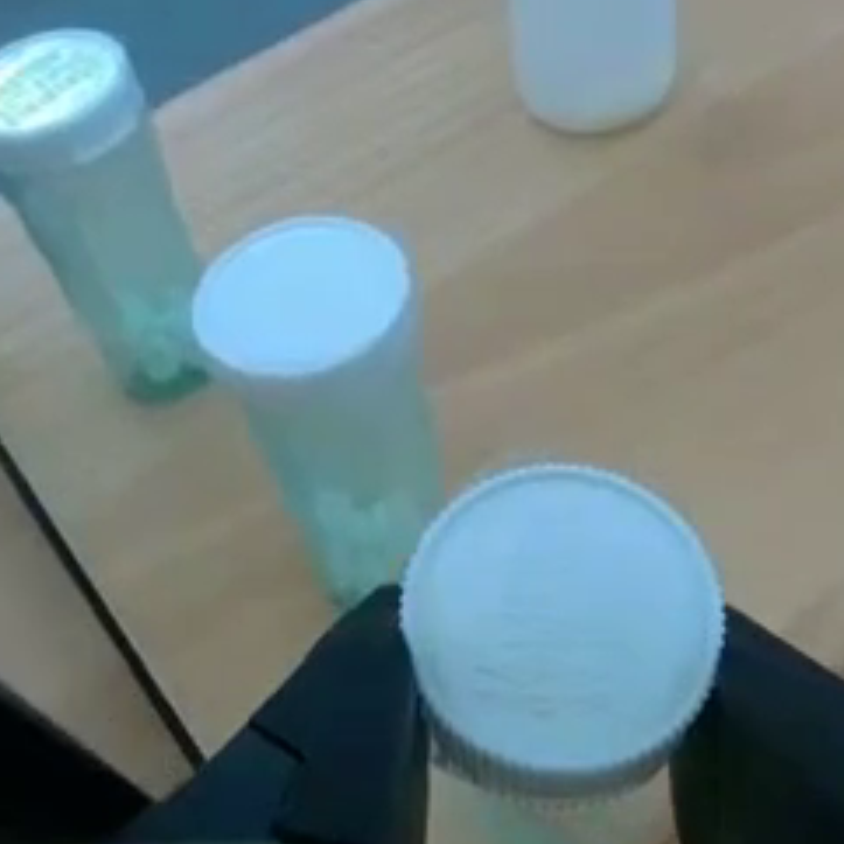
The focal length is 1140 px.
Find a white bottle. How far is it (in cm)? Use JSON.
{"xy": [579, 40], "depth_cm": 22.5}
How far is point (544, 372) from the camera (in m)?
0.201
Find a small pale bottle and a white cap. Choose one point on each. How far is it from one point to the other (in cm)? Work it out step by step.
Small pale bottle: pixel (50, 106), depth ≈ 16.6 cm
White cap: pixel (565, 600), depth ≈ 9.4 cm
Gap across the image ≈ 9.4 cm
Depth gap = 16.6 - 9.4 = 7.2 cm
Distance = √(gap across the image² + depth gap²) = √(9.4² + 7.2²) = 11.8 cm
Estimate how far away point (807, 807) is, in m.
0.071
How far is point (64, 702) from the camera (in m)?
0.220
